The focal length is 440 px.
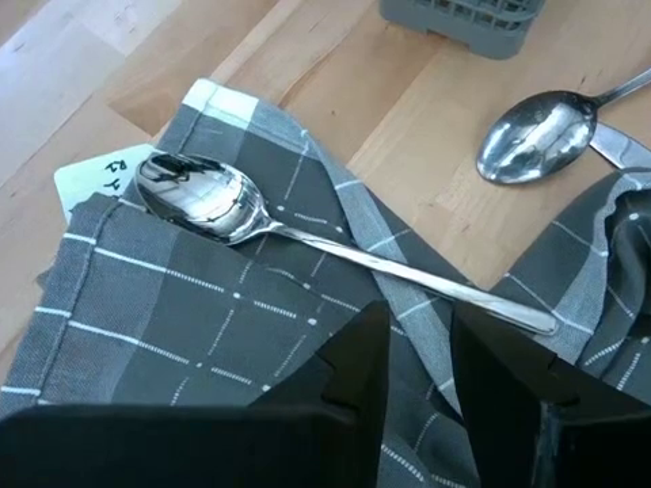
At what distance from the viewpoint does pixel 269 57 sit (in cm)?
25.0

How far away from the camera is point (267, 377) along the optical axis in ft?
0.51

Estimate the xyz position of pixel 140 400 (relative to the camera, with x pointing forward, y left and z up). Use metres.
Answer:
(0.168, 0.068, -0.058)

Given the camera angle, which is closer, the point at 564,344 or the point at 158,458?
the point at 158,458

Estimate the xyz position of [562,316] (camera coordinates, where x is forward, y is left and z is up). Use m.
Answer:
(0.171, -0.097, -0.030)

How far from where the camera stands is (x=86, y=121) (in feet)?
0.83

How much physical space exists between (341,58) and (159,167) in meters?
0.11

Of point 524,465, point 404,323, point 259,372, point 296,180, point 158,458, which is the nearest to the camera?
point 158,458

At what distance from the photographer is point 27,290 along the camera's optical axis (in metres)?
0.23

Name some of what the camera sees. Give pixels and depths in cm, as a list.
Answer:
- spoon (273,227): 21.3 cm

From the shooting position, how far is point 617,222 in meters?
0.16

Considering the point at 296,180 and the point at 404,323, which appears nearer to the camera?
the point at 404,323

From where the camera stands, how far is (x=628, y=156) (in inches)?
8.14

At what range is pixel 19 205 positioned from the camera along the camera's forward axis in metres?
0.24

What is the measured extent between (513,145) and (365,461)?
0.18m

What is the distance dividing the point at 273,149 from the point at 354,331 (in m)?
0.16

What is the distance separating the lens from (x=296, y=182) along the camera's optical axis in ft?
0.73

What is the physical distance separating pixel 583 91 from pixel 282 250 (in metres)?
0.18
